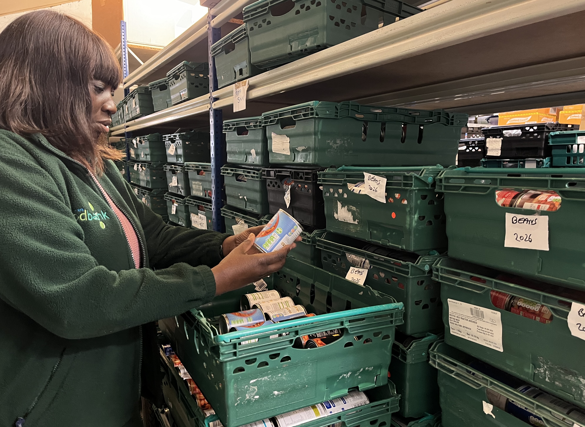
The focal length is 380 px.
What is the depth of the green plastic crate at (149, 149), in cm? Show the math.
Endpoints: (128, 147), (165, 147)
True size ~ 29.3 cm
Size in the image = 165 - 128 = 37 px
Distance from the camera = focal length * true size / size in the image = 380 * 29.3 / 37 = 300.9 cm
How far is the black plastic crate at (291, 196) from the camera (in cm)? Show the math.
Endpoints: (267, 198), (323, 199)
True size ~ 20.9 cm
Size in the image = sqrt((323 - 267)**2 + (199 - 198)**2) = 56 px
Distance from the camera = focal length * true size / size in the image = 380 * 20.9 / 56 = 141.8 cm
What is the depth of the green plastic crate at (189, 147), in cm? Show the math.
Endpoints: (164, 146), (210, 146)
True size ~ 30.0 cm
Size in the image = 210 - 164 = 46 px
Distance from the camera = focal length * true size / size in the image = 380 * 30.0 / 46 = 247.8 cm
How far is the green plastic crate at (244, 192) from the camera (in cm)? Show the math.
Endpoints: (246, 166), (246, 210)
True size ~ 20.4 cm
Size in the image = 210 - 166 = 44 px
Distance from the camera = focal length * true size / size in the image = 380 * 20.4 / 44 = 176.2 cm
